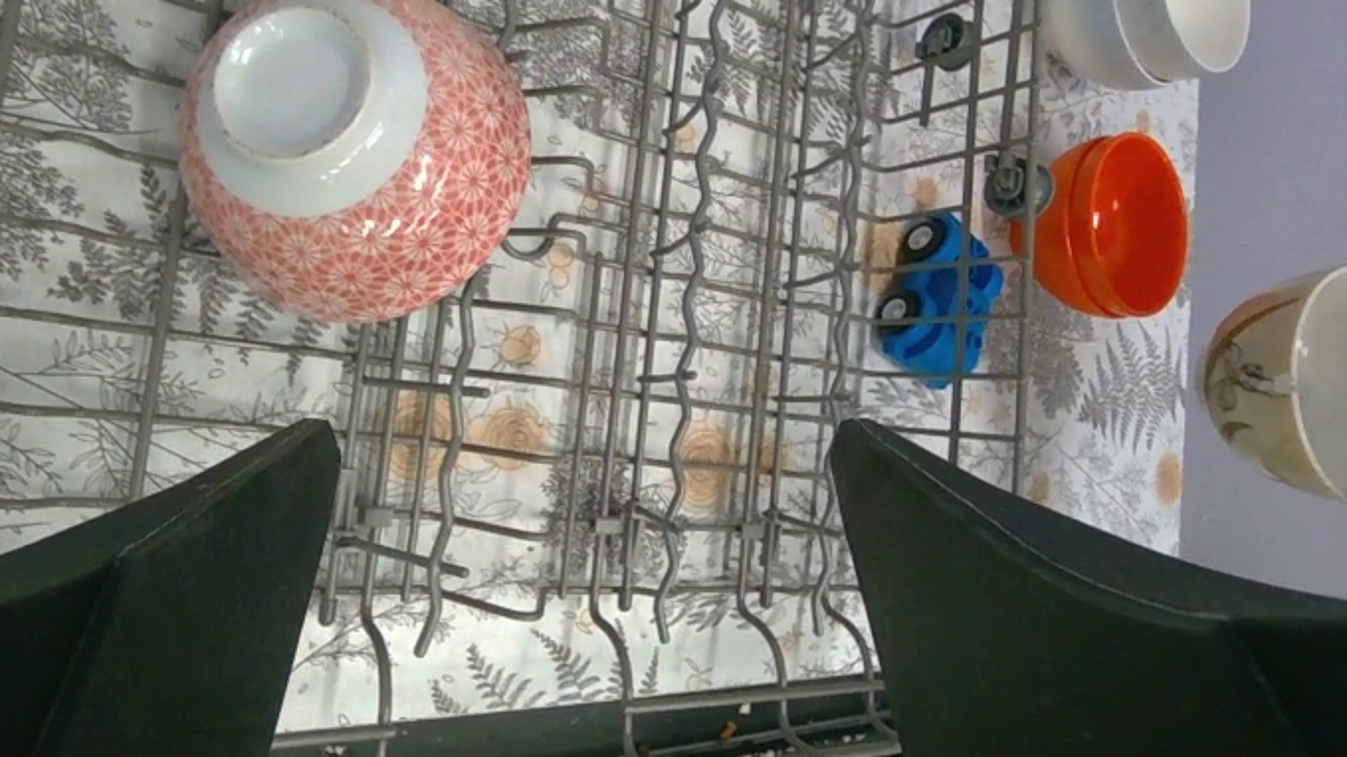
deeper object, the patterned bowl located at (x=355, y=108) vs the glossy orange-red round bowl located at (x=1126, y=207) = the glossy orange-red round bowl
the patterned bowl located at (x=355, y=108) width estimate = 10 cm
